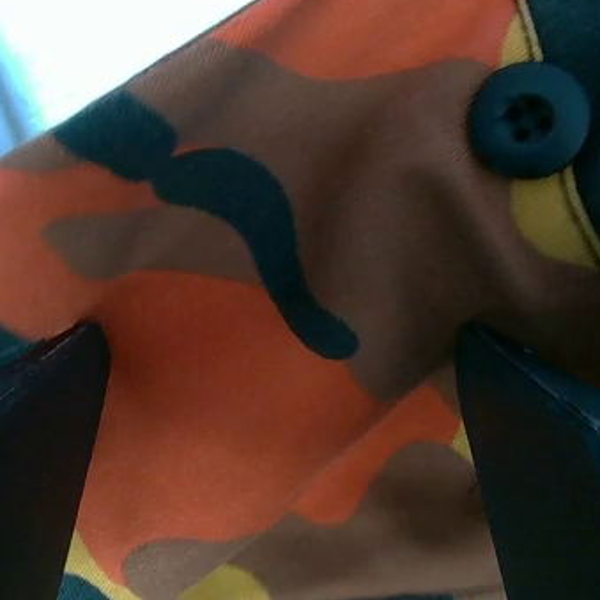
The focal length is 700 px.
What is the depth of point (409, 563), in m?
0.151
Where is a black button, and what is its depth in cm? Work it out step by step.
Pixel: (528, 114)
Edge pixels: (468, 120), (588, 120)
Apparent size = 588 - 468 = 120 px
True size ~ 2.0 cm
Depth = focal length * true size / apparent size = 700 * 2.0 / 120 = 11.7 cm
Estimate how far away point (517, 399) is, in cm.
10.9
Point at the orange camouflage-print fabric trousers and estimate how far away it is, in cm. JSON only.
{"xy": [280, 227], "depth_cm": 13.5}
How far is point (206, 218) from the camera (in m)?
0.135
